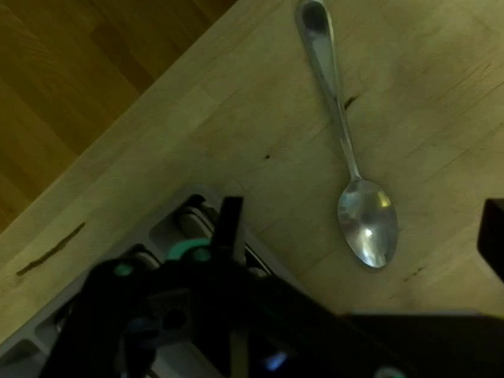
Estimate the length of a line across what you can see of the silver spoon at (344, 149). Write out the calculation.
Real size ~ 18.9 cm
Opposite edges: (297, 9), (383, 266)
Size in the image = sqrt((383 - 297)**2 + (266 - 9)**2) = 271 px
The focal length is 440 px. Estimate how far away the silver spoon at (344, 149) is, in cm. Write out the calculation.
Distance = focal length * real size / size in the image = 440 * 18.9 / 271 = 30.7 cm
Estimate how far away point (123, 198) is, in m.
0.35
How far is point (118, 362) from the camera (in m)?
0.08
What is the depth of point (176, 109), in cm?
32.5
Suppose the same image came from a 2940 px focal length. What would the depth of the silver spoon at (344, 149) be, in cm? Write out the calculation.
Distance = focal length * real size / size in the image = 2940 * 18.9 / 271 = 205.0 cm
